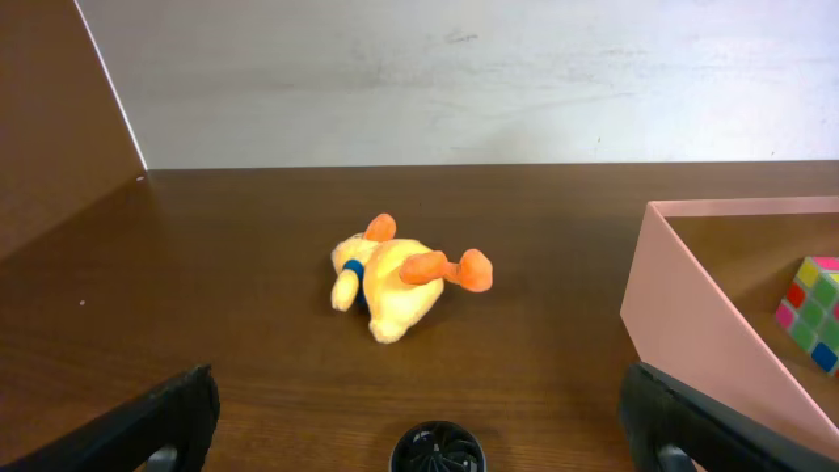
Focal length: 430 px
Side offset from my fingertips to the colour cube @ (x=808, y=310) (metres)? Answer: Around 0.269 m right.
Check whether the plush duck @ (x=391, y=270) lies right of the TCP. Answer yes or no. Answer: No
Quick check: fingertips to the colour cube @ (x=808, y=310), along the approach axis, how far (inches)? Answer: The colour cube @ (x=808, y=310) is 6.7 in ahead.
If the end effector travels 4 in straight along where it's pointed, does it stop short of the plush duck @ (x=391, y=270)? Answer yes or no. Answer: Yes
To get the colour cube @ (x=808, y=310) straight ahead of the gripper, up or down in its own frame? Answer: You'd move down.
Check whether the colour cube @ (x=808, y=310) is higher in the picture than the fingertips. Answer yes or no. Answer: Yes.
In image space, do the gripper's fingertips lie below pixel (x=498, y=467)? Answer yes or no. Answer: No.
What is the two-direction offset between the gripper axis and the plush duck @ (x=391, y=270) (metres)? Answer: It's 0.022 m left and 0.090 m down in the gripper's frame.
